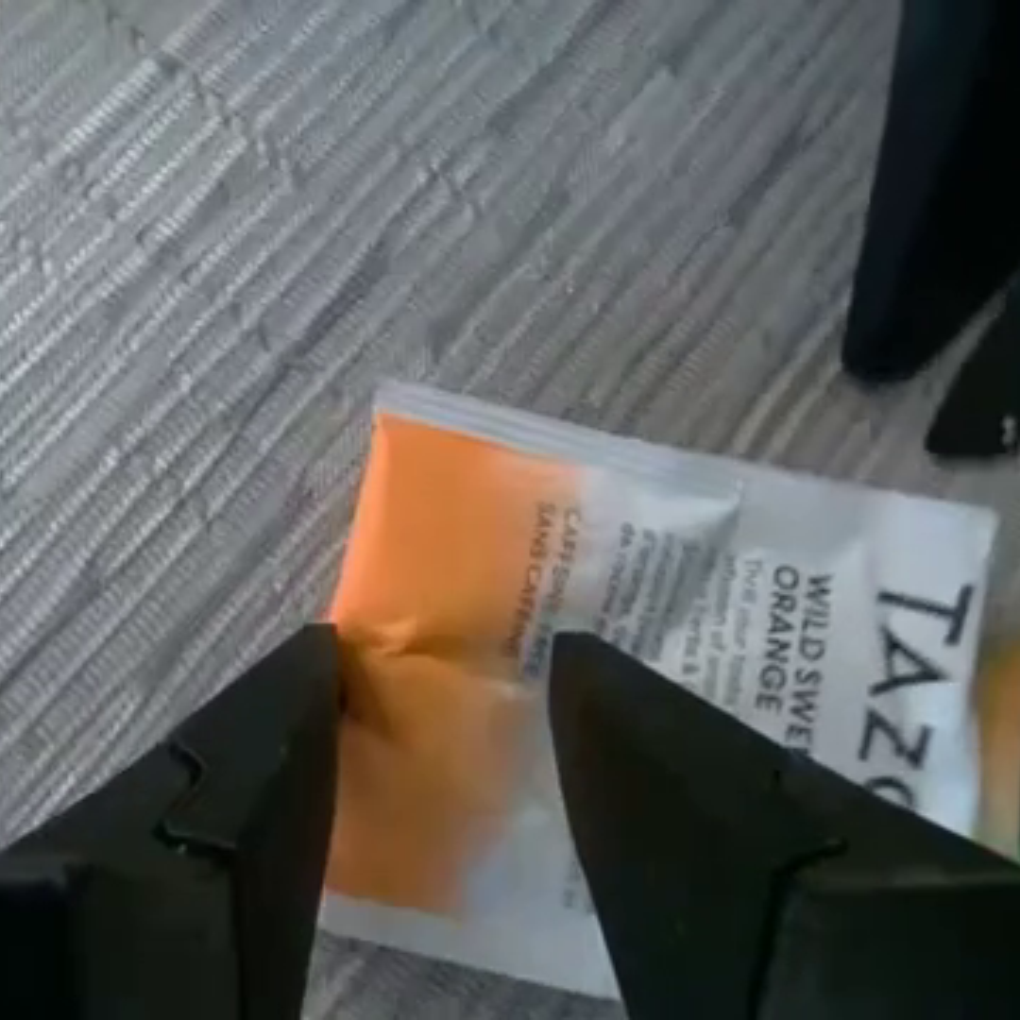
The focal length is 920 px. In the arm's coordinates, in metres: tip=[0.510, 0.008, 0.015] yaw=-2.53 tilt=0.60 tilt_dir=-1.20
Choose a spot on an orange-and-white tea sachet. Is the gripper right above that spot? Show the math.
Orange-and-white tea sachet: at (684, 638)
Spot straight below the gripper: (462, 678)
Error right in the image ≈ 0.028 m
Error up in the image ≈ 0.006 m
Image right, in the arm's axes = (cos(yaw), sin(yaw)) = (cos(-2.53), sin(-2.53)) = (-0.819, -0.574)
Image up, in the arm's axes = (-sin(yaw), cos(yaw)) = (0.574, -0.819)
Move = error right · image right + error up · image up = 0.028 · (-0.819, -0.574) + 0.006 · (0.574, -0.819) = (-0.019, -0.021) m
New position = tip + move = (0.510, 0.008) + (-0.019, -0.021) = (0.491, -0.013) m
Distance to move = √((-0.019)² + (-0.021)²) = 0.028 m
Lined up (within 0.02 m)? 0.028 ≥ 0.02, so no
